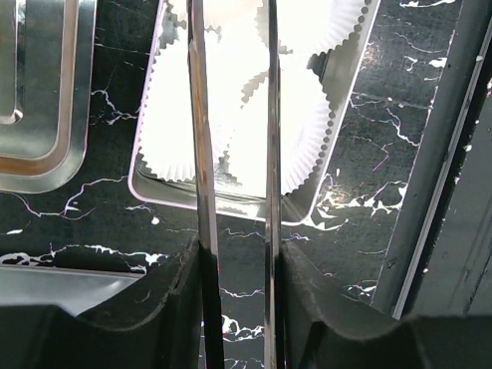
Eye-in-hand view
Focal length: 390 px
Operator: If I wanted my jaws lined up with the small tray at (169, 197), how far would I slide sideways, in millimeters? Spell it out.
Robot: left by forty-seven millimetres
Operator: aim check on the white paper cups at (329, 15), tolerance 29 millimetres
Robot: no
Operator: Along the approach axis, how far is the small tray at (169, 197) ahead of the jaws, in millimeters? Spell it out.
Robot: sixty-nine millimetres
Operator: I need the approach-axis distance from the fingertips to the white paper cups at (329, 15). Answer in millimeters. Spell it out.
Robot: one hundred fifty-eight millimetres
